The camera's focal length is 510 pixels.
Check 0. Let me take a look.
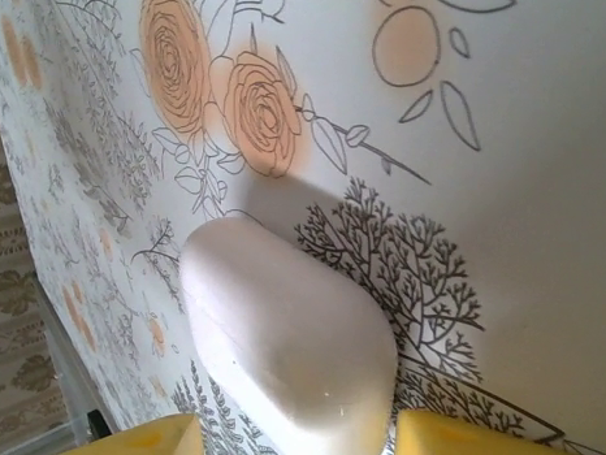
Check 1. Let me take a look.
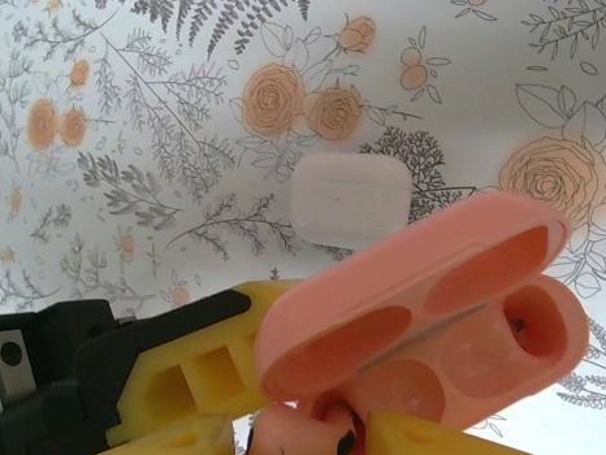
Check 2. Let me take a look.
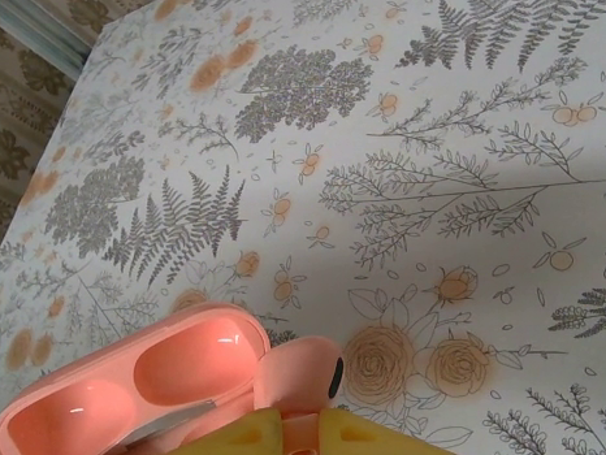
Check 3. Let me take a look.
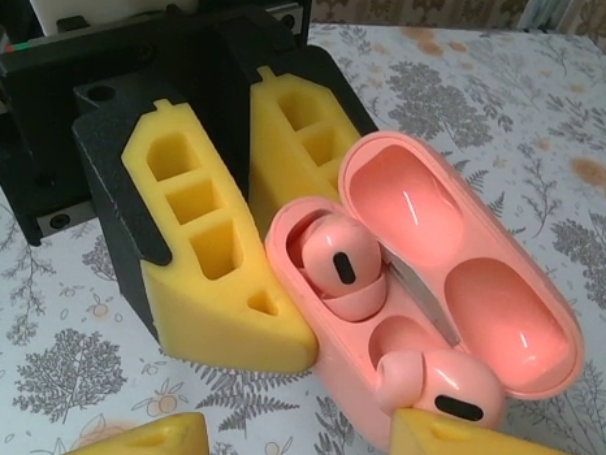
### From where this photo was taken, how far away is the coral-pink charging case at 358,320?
10.1 centimeters

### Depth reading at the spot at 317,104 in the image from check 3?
13.1 centimeters

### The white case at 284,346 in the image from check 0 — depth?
8.8 centimeters

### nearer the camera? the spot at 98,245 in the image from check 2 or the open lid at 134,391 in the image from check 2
the open lid at 134,391 in the image from check 2

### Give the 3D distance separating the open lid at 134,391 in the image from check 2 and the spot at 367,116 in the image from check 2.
26.1 centimeters

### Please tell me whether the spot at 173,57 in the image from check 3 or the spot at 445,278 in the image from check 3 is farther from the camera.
the spot at 173,57 in the image from check 3

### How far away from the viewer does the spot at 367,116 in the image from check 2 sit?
33.0 centimeters

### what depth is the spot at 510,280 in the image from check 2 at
23.2 centimeters

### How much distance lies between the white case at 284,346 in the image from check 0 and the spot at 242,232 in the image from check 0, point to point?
3.2 centimeters

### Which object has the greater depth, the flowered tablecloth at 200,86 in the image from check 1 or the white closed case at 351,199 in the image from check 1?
the flowered tablecloth

